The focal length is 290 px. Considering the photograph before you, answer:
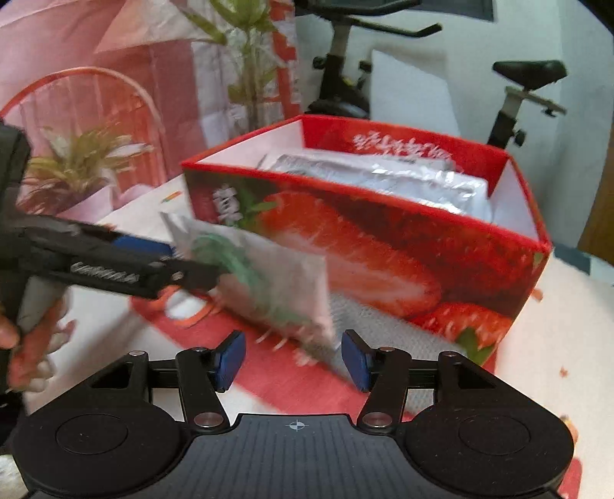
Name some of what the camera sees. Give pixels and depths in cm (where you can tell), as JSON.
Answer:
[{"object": "clear packet", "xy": [265, 284]}, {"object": "strawberry box", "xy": [384, 238], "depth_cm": 17.4}]

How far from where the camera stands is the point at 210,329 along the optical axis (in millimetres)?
257

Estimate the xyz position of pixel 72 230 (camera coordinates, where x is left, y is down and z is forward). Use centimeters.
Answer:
(15.9, -2.6, 15.8)

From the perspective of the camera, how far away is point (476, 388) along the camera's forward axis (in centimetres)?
7.3

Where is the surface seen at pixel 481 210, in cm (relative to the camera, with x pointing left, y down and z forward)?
(-17.9, -5.5, 22.9)

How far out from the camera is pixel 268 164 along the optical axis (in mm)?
315

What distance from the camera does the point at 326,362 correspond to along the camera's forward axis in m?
0.216

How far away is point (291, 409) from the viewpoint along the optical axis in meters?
0.191

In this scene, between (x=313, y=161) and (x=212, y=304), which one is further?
(x=313, y=161)

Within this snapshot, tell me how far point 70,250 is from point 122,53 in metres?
0.510

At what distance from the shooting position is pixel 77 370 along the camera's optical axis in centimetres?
21.5

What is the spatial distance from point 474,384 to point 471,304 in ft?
0.349

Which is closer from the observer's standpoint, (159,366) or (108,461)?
(108,461)

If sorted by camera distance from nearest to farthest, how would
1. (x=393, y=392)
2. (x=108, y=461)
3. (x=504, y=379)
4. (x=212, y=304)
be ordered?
(x=108, y=461) < (x=393, y=392) < (x=504, y=379) < (x=212, y=304)

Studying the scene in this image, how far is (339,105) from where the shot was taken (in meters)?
0.861

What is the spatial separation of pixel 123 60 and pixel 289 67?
0.524 m

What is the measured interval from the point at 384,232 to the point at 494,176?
0.236m

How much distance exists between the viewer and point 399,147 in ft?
1.094
